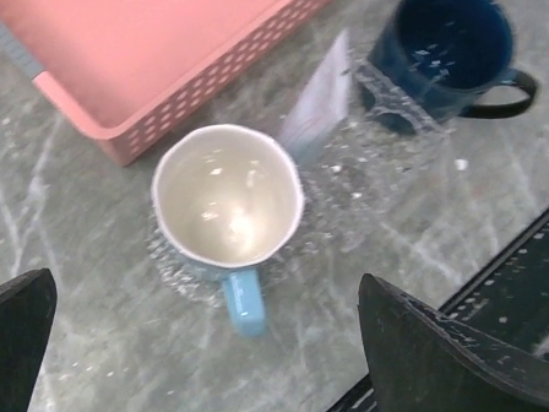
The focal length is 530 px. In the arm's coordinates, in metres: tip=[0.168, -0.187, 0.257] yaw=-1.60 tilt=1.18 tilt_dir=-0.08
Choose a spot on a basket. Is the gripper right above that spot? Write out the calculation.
Basket: pixel (131, 11)
Where the gripper would land: (177, 343)
Gap right in the image ~ -0.048 m
Gap up in the image ~ 0.269 m
Image right, in the arm's axes = (cos(yaw), sin(yaw)) = (cos(-1.60), sin(-1.60)) = (-0.029, -1.000)
Image up, in the arm's axes = (-sin(yaw), cos(yaw)) = (1.000, -0.029)
Move = gap right * image right + gap up * image up = -0.048 * (-0.029, -1.000) + 0.269 * (1.000, -0.029) = (0.270, 0.040) m
Goal = tip + move = (0.168, -0.187) + (0.270, 0.040) = (0.438, -0.147) m
Length of the move = sqrt(0.270**2 + 0.040**2) = 0.273 m
Lined up (within 0.02 m)? 0.273 >= 0.02, so no
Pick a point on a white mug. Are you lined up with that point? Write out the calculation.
White mug: pixel (226, 182)
Where the gripper would land: (177, 343)
Gap right in the image ~ 0.025 m
Gap up in the image ~ 0.095 m
Image right, in the arm's axes = (cos(yaw), sin(yaw)) = (cos(-1.60), sin(-1.60)) = (-0.029, -1.000)
Image up, in the arm's axes = (-sin(yaw), cos(yaw)) = (1.000, -0.029)
Move = gap right * image right + gap up * image up = 0.025 * (-0.029, -1.000) + 0.095 * (1.000, -0.029) = (0.094, -0.028) m
Goal = tip + move = (0.168, -0.187) + (0.094, -0.028) = (0.262, -0.215) m
Length of the move = sqrt(0.094**2 + (-0.028)**2) = 0.098 m
Lined up (within 0.02 m)? 0.098 >= 0.02, so no
